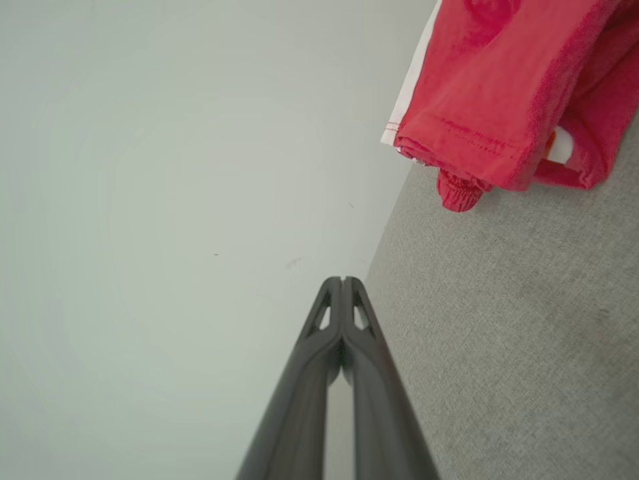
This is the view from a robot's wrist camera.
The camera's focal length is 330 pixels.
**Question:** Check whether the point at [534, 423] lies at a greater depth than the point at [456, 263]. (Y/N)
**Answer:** N

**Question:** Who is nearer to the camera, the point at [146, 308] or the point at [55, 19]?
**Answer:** The point at [55, 19], it seems.

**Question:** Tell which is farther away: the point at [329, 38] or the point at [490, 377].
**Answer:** The point at [329, 38] is more distant.

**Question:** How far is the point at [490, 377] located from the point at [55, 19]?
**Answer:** It comes to 70.2 cm.

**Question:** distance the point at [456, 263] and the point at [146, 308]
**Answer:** Roughly 58.0 cm.

